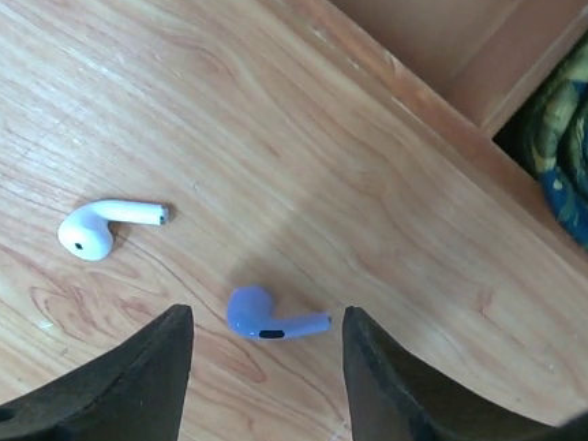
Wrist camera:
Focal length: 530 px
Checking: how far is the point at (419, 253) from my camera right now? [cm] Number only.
16.6
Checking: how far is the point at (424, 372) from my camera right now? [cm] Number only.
9.7
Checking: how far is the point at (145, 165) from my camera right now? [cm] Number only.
16.1
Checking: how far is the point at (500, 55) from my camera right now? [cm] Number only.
12.4
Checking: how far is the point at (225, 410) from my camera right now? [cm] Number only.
18.2
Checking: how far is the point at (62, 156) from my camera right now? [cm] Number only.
16.1
